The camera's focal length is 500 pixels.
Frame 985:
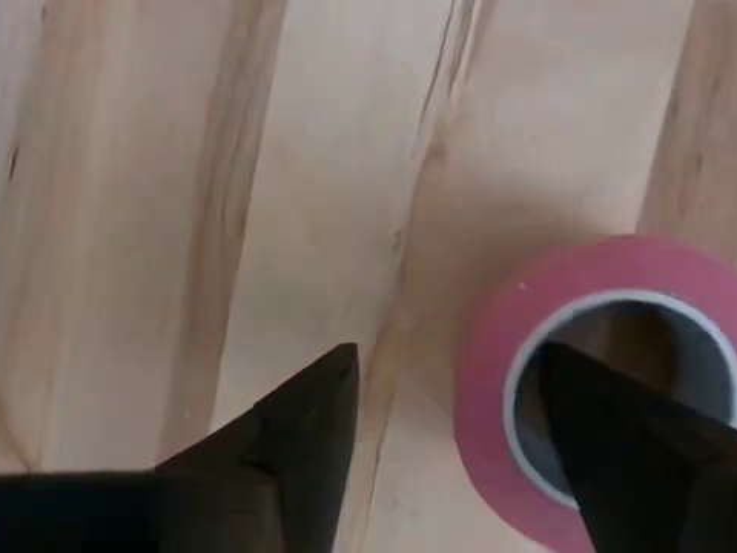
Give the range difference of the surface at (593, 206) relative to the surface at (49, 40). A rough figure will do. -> Approx. -1 in.
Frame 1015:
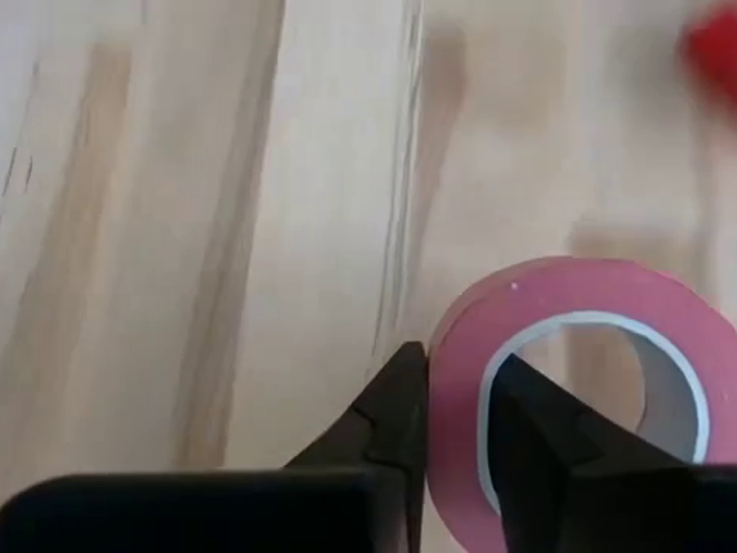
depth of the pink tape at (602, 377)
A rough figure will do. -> Approx. 5 in.
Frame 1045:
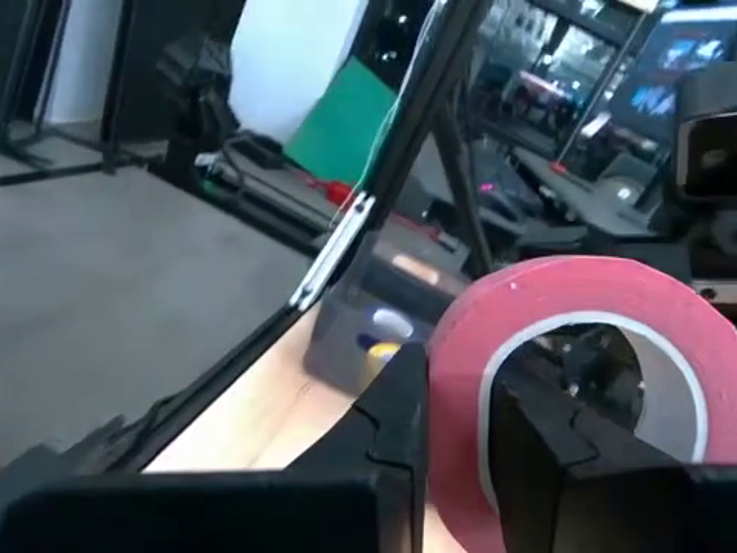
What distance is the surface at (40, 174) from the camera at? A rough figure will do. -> Approx. 86 in.
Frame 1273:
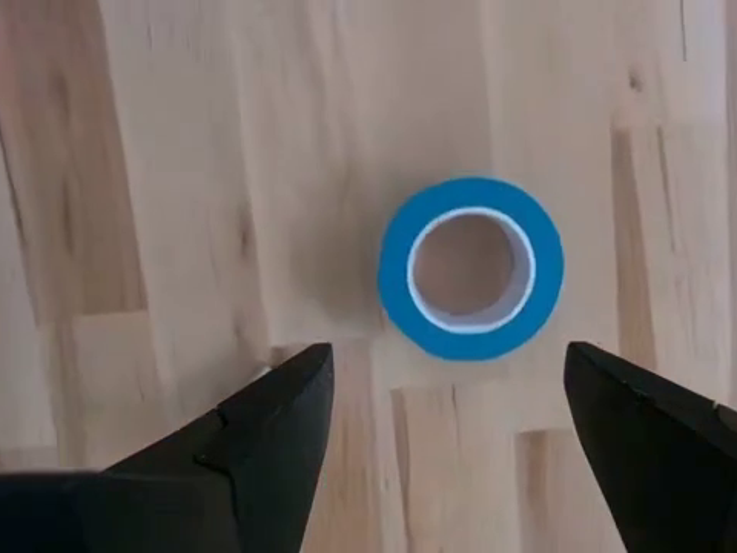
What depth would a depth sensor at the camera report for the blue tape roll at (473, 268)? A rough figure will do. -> Approx. 7 in.
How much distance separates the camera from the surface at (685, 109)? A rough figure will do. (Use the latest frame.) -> Approx. 7 in.
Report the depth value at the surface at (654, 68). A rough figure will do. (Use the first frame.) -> Approx. 4 in.
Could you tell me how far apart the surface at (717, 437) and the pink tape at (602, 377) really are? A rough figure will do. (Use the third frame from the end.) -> Approx. 2 in.
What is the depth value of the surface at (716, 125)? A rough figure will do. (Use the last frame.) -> Approx. 7 in.
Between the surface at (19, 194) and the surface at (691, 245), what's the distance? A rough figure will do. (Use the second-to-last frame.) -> Approx. 91 in.
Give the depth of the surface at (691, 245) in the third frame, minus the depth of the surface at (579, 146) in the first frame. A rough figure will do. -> 4 in.
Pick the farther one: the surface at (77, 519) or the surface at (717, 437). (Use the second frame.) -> The surface at (717, 437).
